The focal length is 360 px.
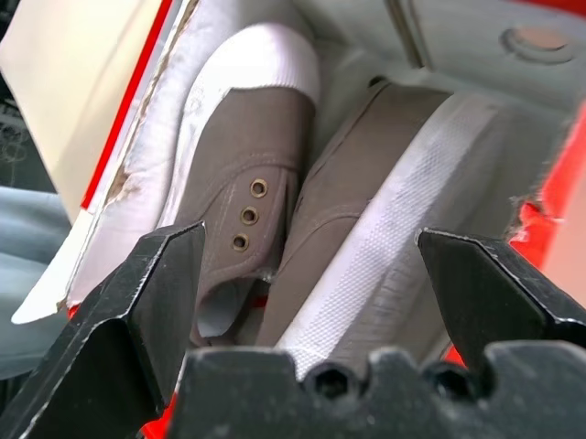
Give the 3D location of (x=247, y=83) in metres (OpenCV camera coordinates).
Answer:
(-0.019, -0.061, 0.163)

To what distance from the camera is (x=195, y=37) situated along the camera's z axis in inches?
6.40

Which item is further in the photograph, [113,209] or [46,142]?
[46,142]

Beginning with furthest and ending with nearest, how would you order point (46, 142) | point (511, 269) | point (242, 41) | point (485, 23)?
point (46, 142) > point (242, 41) > point (485, 23) > point (511, 269)

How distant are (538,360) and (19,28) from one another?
2.222 ft

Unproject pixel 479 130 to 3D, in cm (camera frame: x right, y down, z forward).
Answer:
(6.8, -3.1, 12.8)

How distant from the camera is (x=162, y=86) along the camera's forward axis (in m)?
0.17

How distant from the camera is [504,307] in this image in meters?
0.07

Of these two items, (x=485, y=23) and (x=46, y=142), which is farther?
(x=46, y=142)

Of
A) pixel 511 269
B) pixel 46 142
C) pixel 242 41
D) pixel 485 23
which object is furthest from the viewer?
pixel 46 142

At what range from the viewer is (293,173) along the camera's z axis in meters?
0.16

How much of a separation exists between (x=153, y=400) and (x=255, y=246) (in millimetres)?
93

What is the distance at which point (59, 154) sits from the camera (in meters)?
0.39

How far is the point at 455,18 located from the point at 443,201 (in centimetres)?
6.4

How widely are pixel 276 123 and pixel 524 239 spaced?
0.11m

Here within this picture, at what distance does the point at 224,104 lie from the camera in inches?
6.52

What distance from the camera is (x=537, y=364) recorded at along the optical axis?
0.05 meters

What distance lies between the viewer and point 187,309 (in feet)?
0.28

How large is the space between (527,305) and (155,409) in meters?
0.07

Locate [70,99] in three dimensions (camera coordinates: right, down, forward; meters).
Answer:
(-0.237, -0.130, 0.389)

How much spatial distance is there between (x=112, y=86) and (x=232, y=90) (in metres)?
0.24

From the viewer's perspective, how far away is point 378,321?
0.13m

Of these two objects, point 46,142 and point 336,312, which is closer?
point 336,312
